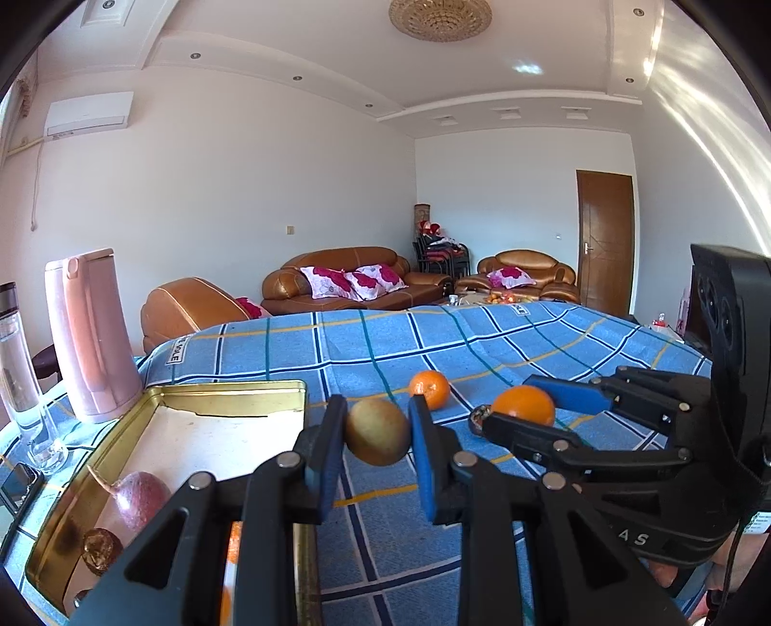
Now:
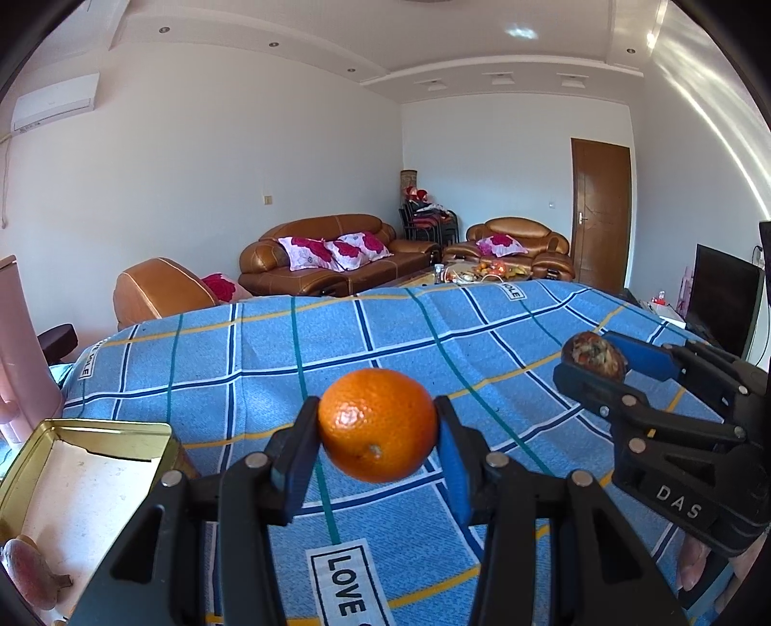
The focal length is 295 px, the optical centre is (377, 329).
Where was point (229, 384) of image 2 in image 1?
[320, 369]
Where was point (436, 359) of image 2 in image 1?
[467, 354]
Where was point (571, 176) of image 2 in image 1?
[577, 207]
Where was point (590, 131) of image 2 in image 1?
[594, 162]
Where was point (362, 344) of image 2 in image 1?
[415, 343]
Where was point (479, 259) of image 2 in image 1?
[489, 291]
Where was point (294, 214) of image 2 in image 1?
[314, 244]
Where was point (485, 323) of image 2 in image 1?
[499, 331]
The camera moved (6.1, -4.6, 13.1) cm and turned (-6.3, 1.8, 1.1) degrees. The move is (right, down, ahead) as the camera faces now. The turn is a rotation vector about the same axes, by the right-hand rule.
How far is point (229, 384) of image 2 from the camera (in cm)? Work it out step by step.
Match in image 1: (320, 369)
Lens distortion: too large to triangulate
Depth by eye ≈ 27.6 cm
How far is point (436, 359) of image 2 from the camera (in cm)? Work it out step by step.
Match in image 1: (467, 354)
Lens distortion: small
With the camera's turn undone = (467, 354) rotated by (6.3, -1.8, -1.1) degrees = (457, 320)
Disparity in y = 320 - 359 = -39 px
Pixels from centre = 320 - 329 = -9 px
Depth = (focal length * move down - pixels from centre * move ahead) / disparity = (295 * (-4.6) - (-9) * 13.1) / (-39) = (-1357 - (-117.9)) / (-39) = -1239.1 / (-39) = 31.8 cm
